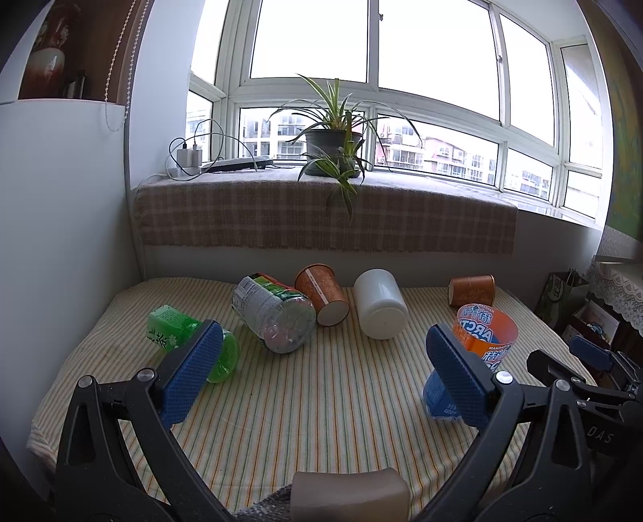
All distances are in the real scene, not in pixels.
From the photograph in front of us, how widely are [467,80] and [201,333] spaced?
1.63 metres

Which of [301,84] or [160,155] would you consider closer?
[160,155]

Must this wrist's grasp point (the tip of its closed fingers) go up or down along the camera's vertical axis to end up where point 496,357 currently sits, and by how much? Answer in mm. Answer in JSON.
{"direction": "down", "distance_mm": 49}

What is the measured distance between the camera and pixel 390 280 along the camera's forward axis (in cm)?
36.4

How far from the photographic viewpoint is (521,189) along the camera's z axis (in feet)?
4.00

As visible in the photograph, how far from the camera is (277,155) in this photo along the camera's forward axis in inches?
44.55

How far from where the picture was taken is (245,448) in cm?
16.9

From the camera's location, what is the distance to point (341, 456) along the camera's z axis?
0.17 m

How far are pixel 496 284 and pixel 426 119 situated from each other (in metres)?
0.93

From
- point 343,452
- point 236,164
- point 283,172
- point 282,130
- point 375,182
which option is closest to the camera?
point 343,452

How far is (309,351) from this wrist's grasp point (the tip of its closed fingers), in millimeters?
198

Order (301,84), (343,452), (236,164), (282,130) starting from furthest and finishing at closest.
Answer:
(282,130), (301,84), (236,164), (343,452)

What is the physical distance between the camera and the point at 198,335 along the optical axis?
3.34 inches

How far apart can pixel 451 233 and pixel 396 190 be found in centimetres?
16.3

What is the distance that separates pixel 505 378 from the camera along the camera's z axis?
5.9cm

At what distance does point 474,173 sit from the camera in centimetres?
120.0

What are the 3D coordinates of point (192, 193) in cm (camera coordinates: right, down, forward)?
(-25.1, -11.9, 42.0)

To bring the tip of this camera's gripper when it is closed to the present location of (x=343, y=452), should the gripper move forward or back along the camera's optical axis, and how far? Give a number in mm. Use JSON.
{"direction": "forward", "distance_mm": 44}

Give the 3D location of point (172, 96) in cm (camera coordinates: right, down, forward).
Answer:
(-41.7, -44.1, 48.7)

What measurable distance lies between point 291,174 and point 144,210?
337 mm

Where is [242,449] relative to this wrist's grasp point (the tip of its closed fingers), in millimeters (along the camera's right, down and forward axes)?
(-73, 144, 37)

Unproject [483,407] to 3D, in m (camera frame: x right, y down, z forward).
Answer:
(0.050, 0.048, 0.055)

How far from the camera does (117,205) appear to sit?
377mm

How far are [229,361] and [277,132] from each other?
1109 millimetres

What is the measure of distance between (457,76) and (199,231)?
1489 millimetres

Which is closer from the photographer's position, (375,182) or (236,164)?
(375,182)

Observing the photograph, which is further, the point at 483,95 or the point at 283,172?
the point at 483,95
